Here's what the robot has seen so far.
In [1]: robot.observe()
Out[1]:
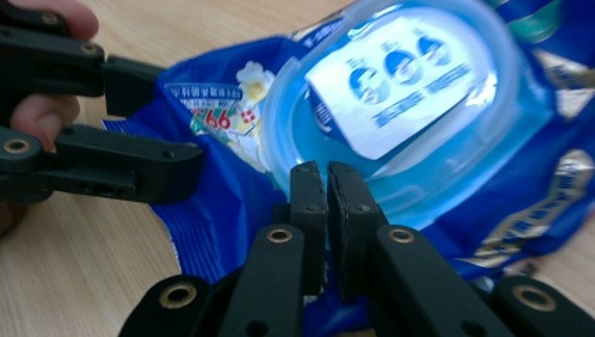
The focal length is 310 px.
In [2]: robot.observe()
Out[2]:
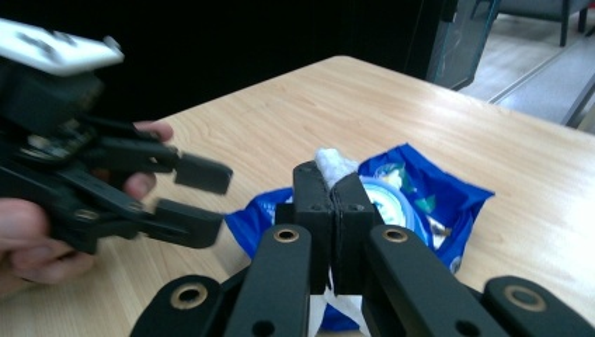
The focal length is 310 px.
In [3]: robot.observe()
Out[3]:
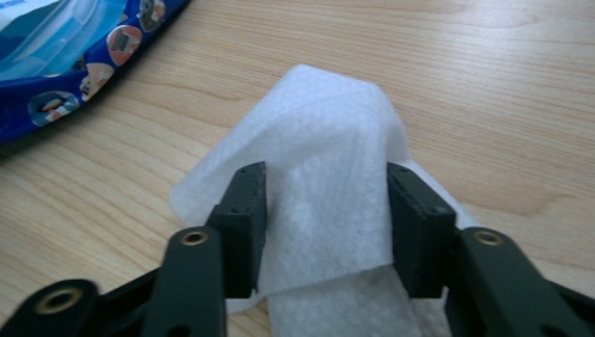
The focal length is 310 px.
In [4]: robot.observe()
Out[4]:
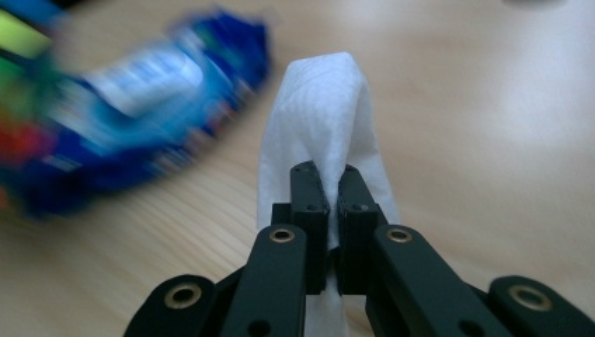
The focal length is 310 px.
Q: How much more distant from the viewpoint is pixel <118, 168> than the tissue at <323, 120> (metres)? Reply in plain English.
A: It's 0.082 m farther away.
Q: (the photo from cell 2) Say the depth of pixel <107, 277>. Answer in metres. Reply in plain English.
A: It's roughly 0.249 m from the lens.
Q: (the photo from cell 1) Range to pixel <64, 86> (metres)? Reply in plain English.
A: Pixel <64, 86> sits about 0.117 m away.
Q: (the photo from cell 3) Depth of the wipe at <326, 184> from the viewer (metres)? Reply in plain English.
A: Estimated at 0.091 m.
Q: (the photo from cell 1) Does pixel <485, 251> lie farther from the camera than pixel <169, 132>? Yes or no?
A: no
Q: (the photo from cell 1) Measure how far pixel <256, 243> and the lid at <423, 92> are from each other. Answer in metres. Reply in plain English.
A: I get 0.079 m.
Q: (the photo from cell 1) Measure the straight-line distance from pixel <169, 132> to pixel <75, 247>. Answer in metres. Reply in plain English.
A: Around 0.078 m.
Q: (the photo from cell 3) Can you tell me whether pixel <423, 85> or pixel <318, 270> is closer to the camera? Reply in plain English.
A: Pixel <318, 270> is closer to the camera.
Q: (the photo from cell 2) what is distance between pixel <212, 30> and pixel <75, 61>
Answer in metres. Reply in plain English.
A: About 0.925 m, straight-line.
